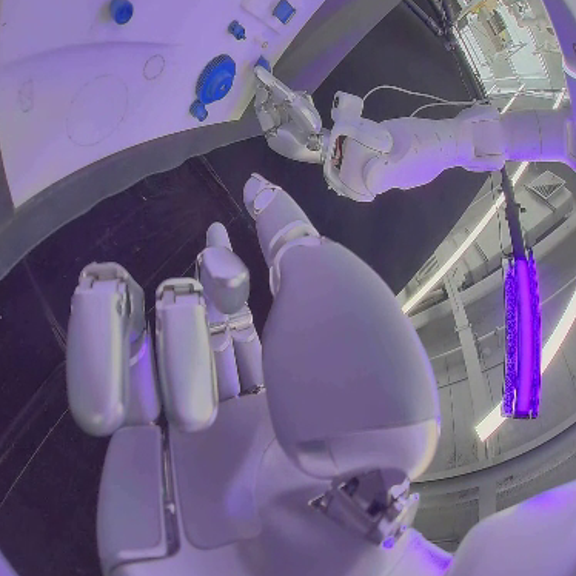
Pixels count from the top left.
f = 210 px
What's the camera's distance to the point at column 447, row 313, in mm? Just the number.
2249
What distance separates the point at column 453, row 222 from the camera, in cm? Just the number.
109.3
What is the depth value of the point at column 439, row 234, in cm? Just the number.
112.2
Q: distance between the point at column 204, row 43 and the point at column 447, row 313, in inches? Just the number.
120.1
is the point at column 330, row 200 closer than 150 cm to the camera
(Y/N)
Y
